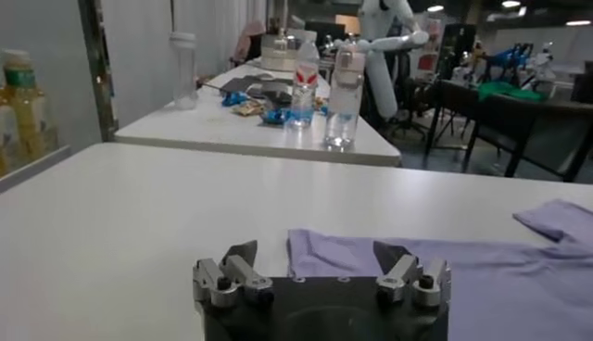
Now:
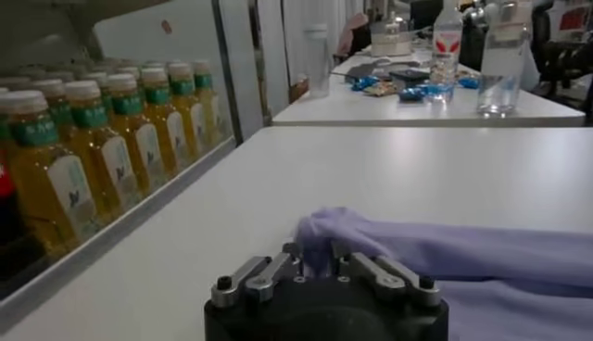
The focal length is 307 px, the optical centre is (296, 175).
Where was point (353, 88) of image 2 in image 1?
[223, 103]
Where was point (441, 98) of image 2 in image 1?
[300, 124]
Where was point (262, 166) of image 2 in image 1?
[68, 196]
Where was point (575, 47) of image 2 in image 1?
[425, 85]
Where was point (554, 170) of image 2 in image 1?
[358, 211]
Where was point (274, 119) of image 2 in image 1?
[118, 132]
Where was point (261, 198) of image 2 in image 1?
[42, 244]
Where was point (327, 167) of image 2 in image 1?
[147, 201]
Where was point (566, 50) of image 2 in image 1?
[420, 86]
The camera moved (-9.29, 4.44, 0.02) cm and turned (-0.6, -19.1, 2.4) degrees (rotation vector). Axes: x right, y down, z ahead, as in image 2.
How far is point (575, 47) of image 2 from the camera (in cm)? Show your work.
Match in image 1: (425, 85)
Lens distortion: small
Corrected for the turn = (425, 85) rotated by (0.6, 19.1, -2.4) degrees = (567, 51)
Parallax in x = 567 - 575 = -8 px, too small to triangulate
Estimated depth ≈ 282.3 cm
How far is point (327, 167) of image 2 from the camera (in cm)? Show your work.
Match in image 1: (147, 201)
Lens distortion: small
Corrected for the turn = (147, 201) rotated by (0.6, 19.1, -2.4) degrees = (260, 199)
Parallax in x = 260 - 327 = -67 px
Pixels from centre = 260 - 296 = -36 px
Depth = (focal length · move right - pixels from centre · move ahead) / parallax = (307 · (-9.29) - (-36) · 0.02) / (-67) = (-2852.03 - (-0.72)) / (-67) = -2851.31 / (-67) = 42.6 cm
